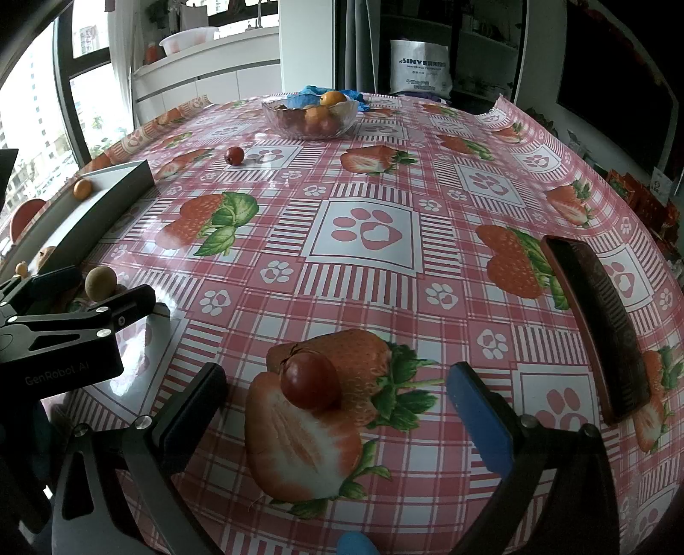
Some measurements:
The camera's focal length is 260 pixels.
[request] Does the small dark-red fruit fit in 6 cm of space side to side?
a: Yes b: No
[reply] a
